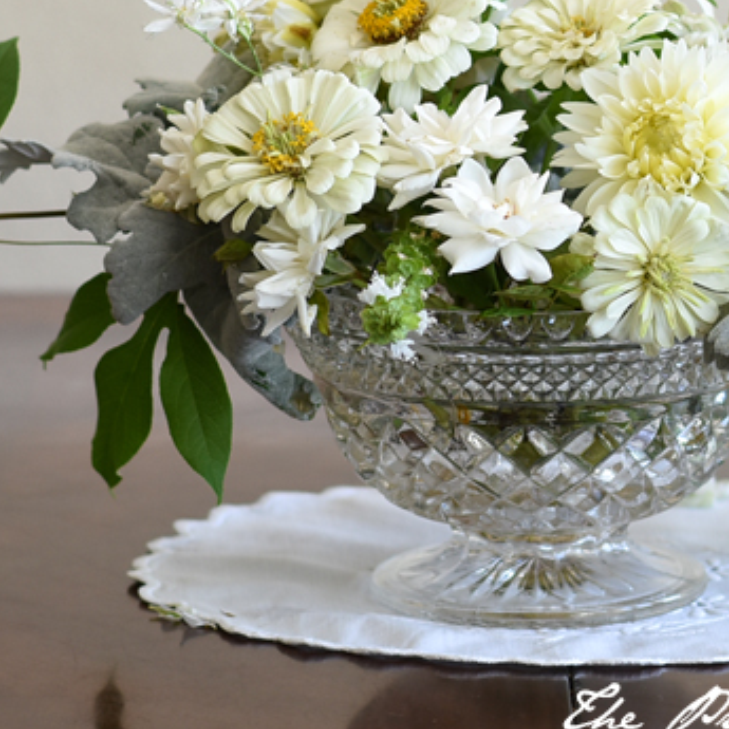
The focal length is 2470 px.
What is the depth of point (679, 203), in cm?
99.1
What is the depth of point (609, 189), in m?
1.00
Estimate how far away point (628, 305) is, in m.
0.99
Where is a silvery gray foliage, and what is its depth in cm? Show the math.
Position in the image: (203, 292)
Edge pixels: (119, 218), (313, 413)
Span in the image = √((313 − 119)² + (413 − 218)²) = 275 px
True span ≈ 12.1 cm
Depth = focal length × true span / span in the image = 2470 × 12.1 / 275 = 108.7 cm
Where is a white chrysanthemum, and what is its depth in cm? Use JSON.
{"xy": [675, 129], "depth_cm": 100.0}
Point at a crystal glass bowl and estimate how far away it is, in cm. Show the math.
Position in the image: (531, 459)
Edge pixels: (328, 413), (683, 497)
Span in the image = √((683 − 328)² + (497 − 413)²) = 365 px
True span ≈ 16.0 cm
Depth = focal length × true span / span in the image = 2470 × 16.0 / 365 = 108.3 cm
